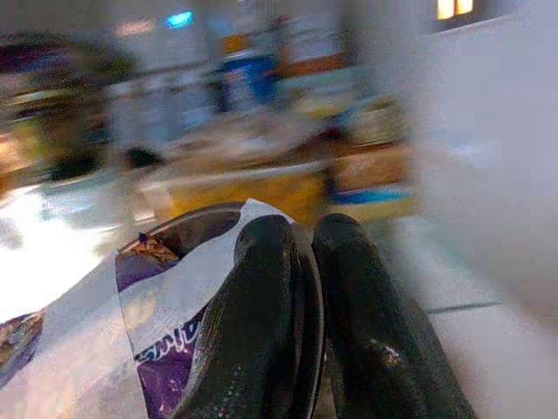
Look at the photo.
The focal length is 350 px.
camera depth of pixel (x=168, y=285):
13.3 cm
camera depth of pixel (x=350, y=271):
6.8 cm
camera depth of pixel (x=278, y=147):
28.1 cm
camera depth of pixel (x=342, y=241):
7.7 cm
camera depth of pixel (x=357, y=134):
30.2 cm
camera depth of pixel (x=85, y=321):
13.4 cm
